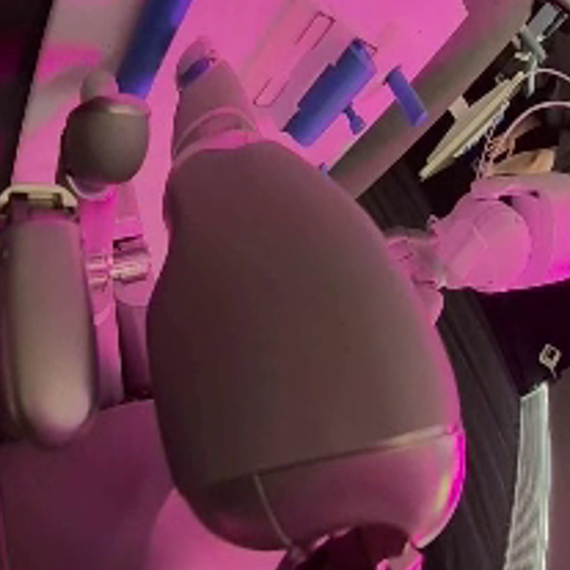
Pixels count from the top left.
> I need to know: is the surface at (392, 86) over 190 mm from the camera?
Yes
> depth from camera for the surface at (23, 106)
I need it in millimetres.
108
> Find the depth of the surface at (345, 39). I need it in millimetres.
182
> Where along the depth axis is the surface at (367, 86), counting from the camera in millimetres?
286
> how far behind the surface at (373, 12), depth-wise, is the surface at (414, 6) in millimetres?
32
